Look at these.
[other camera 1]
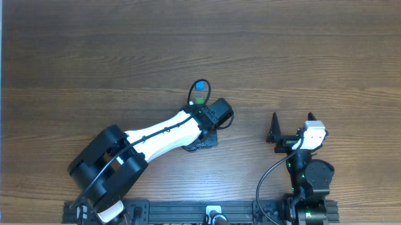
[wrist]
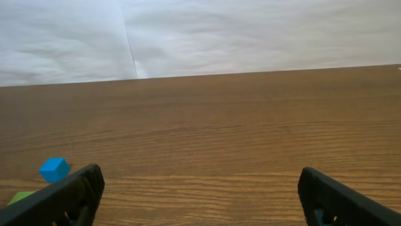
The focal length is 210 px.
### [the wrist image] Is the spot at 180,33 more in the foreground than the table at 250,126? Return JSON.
{"estimate": false}

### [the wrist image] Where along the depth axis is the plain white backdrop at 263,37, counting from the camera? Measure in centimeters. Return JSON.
{"estimate_cm": 56.0}

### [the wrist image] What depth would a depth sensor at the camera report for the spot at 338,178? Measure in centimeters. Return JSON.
{"estimate_cm": 28.8}

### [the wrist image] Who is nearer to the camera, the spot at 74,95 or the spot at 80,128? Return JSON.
{"estimate": "spot at 80,128"}

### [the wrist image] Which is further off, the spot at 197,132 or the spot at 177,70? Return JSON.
{"estimate": "spot at 177,70"}

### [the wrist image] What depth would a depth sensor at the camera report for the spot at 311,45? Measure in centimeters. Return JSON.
{"estimate_cm": 56.5}

